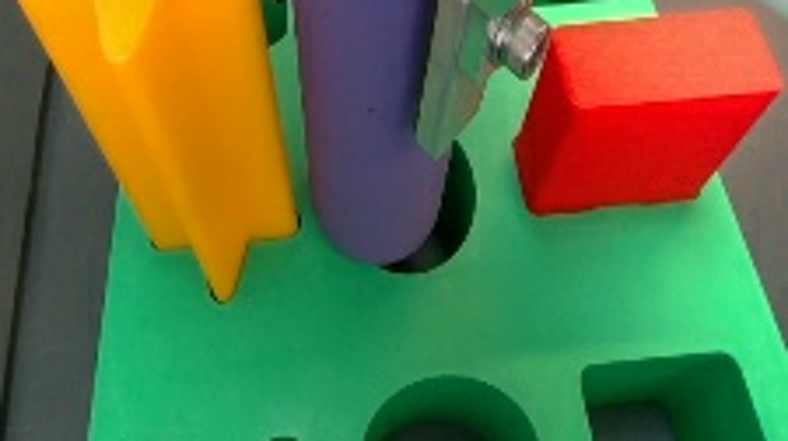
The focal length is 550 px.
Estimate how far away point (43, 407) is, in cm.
23.2
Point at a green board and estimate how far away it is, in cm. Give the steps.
Position in the image: (534, 330)
Edges: (106, 315), (768, 315)
Apparent size = 768 - 106 = 662 px
Physical size ~ 22.7 cm
Depth = focal length * physical size / apparent size = 550 * 22.7 / 662 = 18.9 cm
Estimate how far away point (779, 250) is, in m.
0.242
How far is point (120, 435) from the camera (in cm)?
17.8
